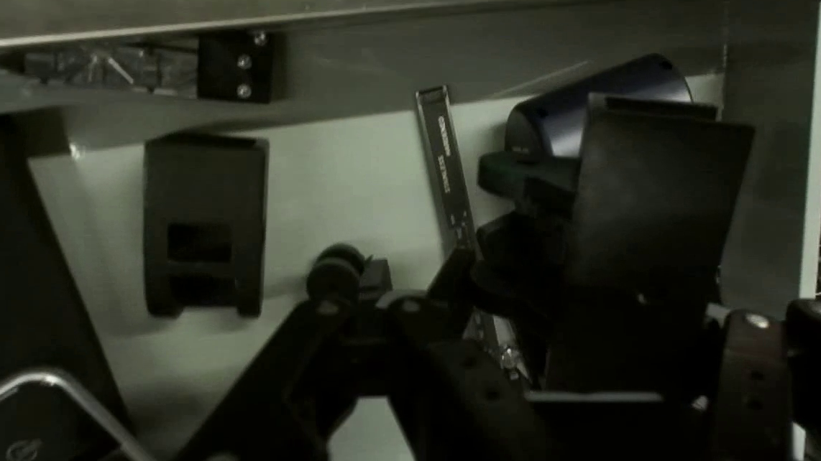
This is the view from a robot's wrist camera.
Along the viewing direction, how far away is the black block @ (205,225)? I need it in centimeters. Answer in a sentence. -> From where the picture was taken, the black block @ (205,225) is about 21.1 cm away.
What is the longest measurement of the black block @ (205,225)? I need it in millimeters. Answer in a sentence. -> In the real world, the longest dimension of the black block @ (205,225) is about 73 mm.
